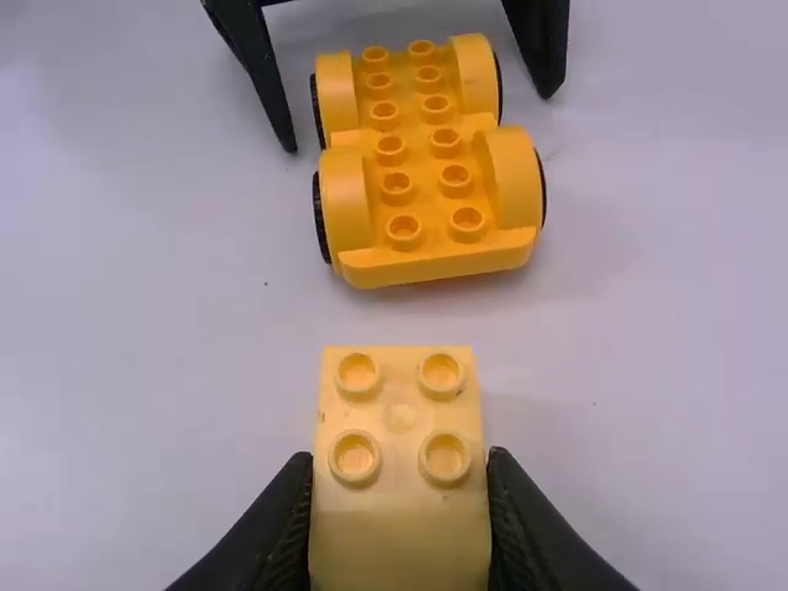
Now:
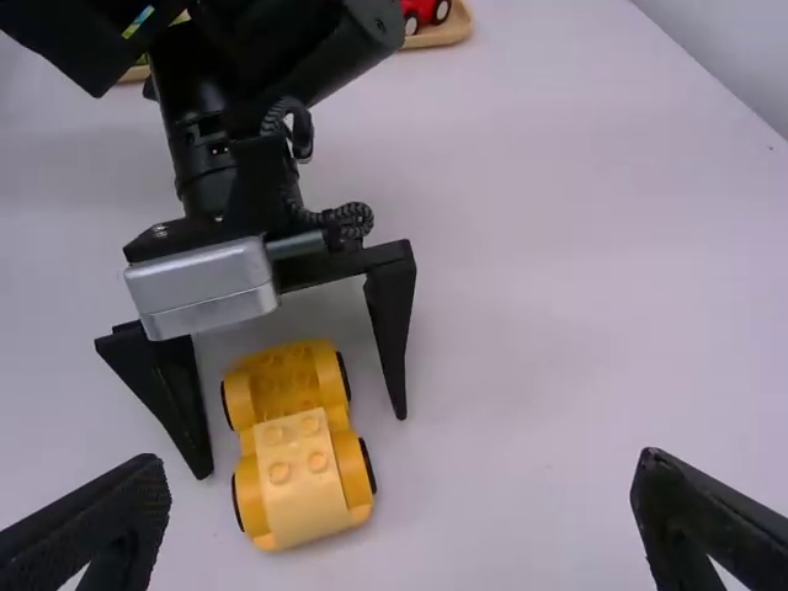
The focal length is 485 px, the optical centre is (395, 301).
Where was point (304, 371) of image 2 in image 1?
[434, 67]
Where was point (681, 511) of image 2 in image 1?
on the gripper
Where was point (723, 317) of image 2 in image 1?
out of view
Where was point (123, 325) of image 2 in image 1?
out of view
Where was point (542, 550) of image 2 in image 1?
out of view
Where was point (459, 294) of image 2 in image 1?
[672, 59]
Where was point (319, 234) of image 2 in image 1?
moved
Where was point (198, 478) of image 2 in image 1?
moved
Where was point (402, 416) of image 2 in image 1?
moved
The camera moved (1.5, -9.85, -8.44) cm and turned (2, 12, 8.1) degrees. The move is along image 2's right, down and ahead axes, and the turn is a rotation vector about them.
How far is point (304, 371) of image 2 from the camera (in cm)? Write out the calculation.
In image 1: (434, 67)
Lens distortion: small
With the camera's turn undone = (434, 67) rotated by (-2, -12, -8.1) degrees = (300, 89)
Shift in y = 89 - 371 = -282 px
Pixels from centre = 89 - 301 = -212 px
Depth = (focal length · move down - pixels from centre · move ahead) / shift = (485 · (-9.85) - (-212) · (-8.44)) / (-282) = (-4777.25 - 1789.28) / (-282) = -6566.53 / (-282) = 23.3 cm
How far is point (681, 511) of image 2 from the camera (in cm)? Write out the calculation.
In image 1: it moves with the camera, so can't triangulate
Depth ≈ 7.8 cm
